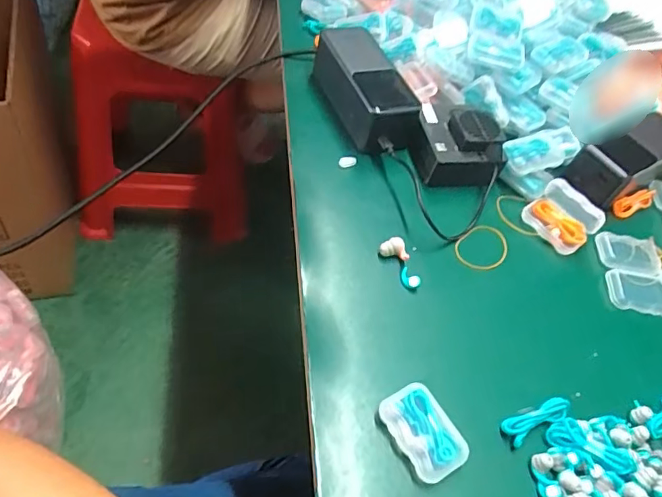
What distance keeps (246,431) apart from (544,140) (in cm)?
77.7

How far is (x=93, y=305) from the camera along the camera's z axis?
3.671 feet

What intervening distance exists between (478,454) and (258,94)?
2.718 ft

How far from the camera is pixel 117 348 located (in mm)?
1064

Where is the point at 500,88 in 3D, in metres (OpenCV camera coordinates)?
(0.164, -0.155, 0.497)

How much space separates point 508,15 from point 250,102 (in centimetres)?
62.7

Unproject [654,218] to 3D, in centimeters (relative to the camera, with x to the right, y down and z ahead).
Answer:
(31.0, -2.9, 49.3)

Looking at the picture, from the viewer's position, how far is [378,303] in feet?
1.24

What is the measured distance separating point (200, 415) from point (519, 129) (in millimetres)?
800

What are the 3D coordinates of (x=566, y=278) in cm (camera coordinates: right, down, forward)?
(20.1, 2.6, 43.9)

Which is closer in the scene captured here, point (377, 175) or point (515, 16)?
point (377, 175)

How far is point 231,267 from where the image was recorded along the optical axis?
119.9cm

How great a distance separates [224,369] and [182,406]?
0.10 metres

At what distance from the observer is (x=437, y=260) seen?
1.365 feet

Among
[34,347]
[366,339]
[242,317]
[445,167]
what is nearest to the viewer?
[366,339]

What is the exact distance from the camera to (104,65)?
0.99m

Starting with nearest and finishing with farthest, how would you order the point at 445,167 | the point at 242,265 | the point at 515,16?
the point at 445,167, the point at 515,16, the point at 242,265

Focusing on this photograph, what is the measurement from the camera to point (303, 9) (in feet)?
1.85

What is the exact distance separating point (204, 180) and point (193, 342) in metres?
0.36

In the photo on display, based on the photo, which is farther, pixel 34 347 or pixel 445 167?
pixel 34 347

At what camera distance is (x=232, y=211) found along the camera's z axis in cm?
120.4

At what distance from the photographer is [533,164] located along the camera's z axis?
46.1 centimetres

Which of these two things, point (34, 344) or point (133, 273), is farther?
point (133, 273)
